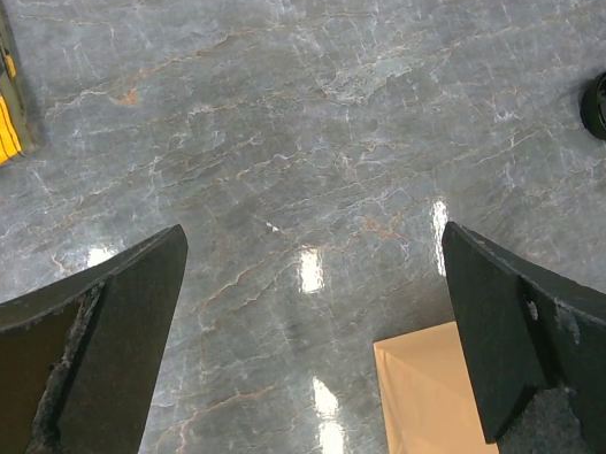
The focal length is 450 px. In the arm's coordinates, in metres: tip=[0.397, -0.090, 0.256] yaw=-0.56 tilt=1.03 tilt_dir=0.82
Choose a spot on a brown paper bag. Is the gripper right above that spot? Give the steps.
Brown paper bag: at (430, 413)
Going straight down, the gripper lands at: (229, 236)
Error right in the image ≈ 0.137 m
Error up in the image ≈ -0.128 m
Image right, in the arm's axes = (cos(yaw), sin(yaw)) = (cos(-0.56), sin(-0.56)) = (0.847, -0.531)
Image up, in the arm's axes = (-sin(yaw), cos(yaw)) = (0.531, 0.847)
Move = error right × image right + error up × image up = 0.137 × (0.847, -0.531) + (-0.128) × (0.531, 0.847) = (0.048, -0.181) m
Goal = tip + move = (0.397, -0.090) + (0.048, -0.181) = (0.445, -0.271) m
Length of the move = √(0.048² + (-0.181)²) = 0.187 m
Lined up (within 0.02 m)? 0.187 ≥ 0.02, so no
